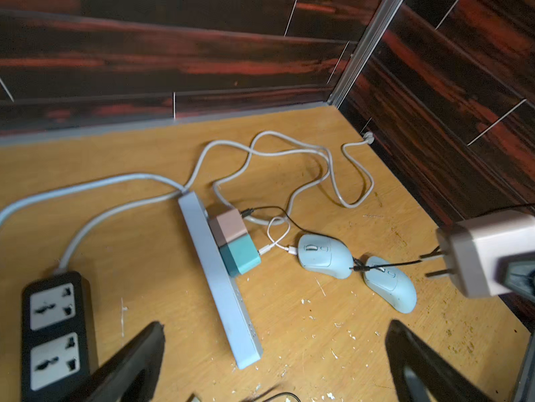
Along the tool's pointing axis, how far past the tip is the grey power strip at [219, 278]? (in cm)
Around 14.8 cm.
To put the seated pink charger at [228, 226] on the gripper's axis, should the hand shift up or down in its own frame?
Down.
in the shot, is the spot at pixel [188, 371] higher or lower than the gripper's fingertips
Lower.
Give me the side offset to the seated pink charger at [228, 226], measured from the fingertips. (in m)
0.058 m left.
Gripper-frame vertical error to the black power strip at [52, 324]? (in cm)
11.1 cm down.
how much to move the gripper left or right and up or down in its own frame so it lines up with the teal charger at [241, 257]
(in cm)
3.7 cm left, 10.3 cm down.
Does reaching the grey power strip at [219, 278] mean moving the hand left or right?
Left.
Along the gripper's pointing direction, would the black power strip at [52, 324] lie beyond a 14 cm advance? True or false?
False.
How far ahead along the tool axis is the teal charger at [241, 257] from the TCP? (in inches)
Around 6.7 in.
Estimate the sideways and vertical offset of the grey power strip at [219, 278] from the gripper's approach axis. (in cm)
6.3 cm left, 11.6 cm down.
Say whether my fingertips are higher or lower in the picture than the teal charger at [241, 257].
Lower.
